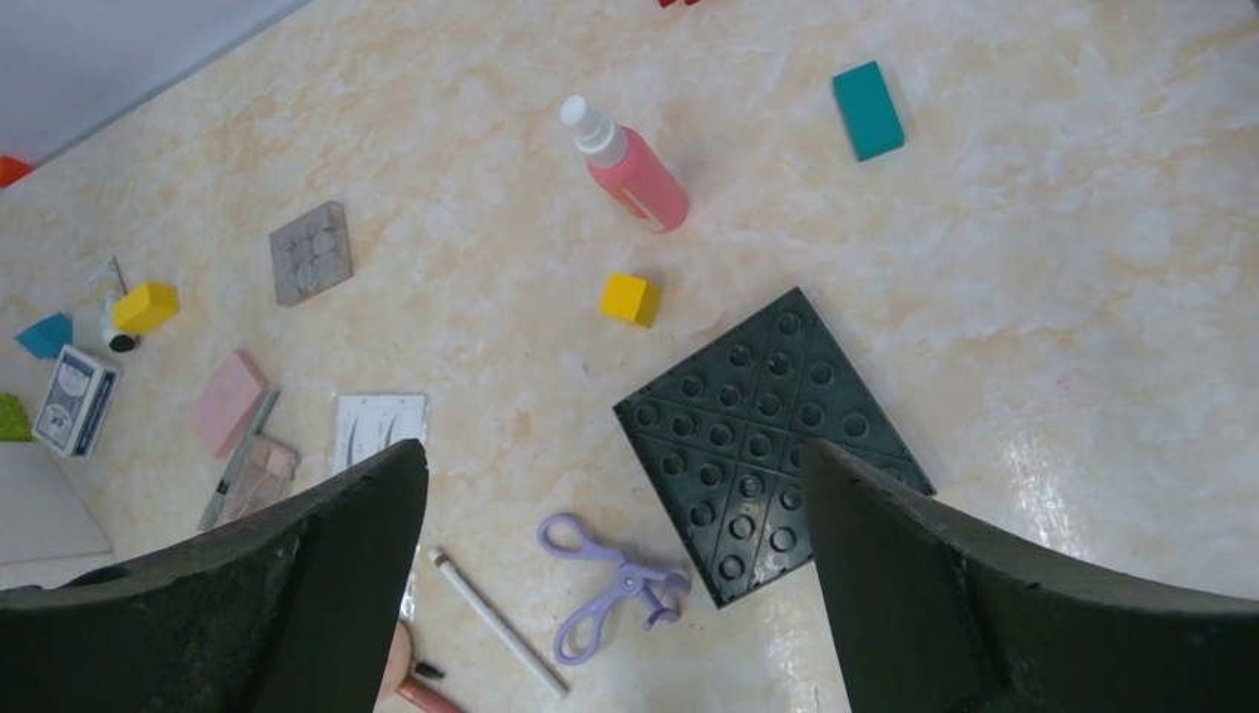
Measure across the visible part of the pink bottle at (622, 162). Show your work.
Real size ≈ 3.1 cm
Opposite edges: (601, 184), (644, 141)
Size in the image = √((644 − 601)² + (184 − 141)²) = 61 px
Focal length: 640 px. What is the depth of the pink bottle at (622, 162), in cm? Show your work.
Distance = focal length × real size / size in the image = 640 × 3.1 / 61 = 32.5 cm
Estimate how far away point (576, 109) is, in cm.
28.9
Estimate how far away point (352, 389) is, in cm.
48.0
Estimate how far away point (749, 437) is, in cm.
35.4
